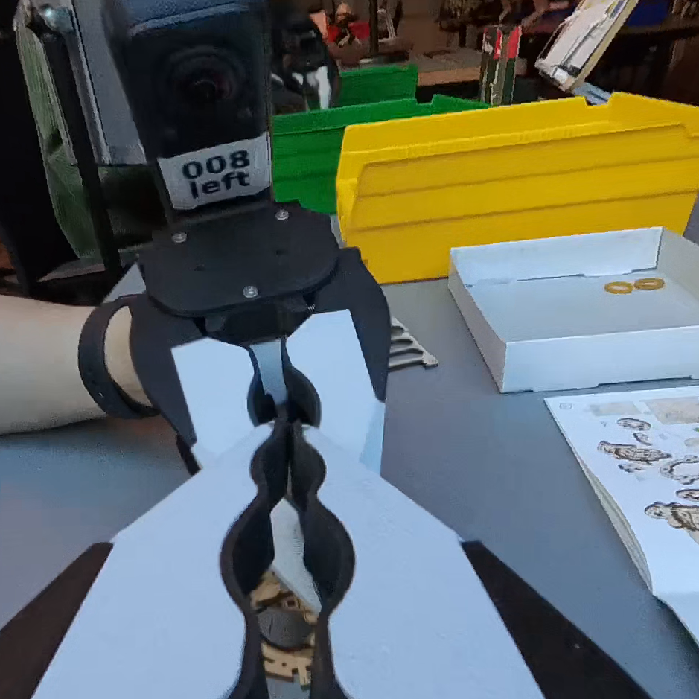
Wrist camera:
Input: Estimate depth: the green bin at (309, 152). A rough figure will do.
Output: 0.81m
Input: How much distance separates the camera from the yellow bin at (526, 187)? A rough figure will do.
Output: 0.53m
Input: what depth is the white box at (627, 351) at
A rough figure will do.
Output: 0.37m
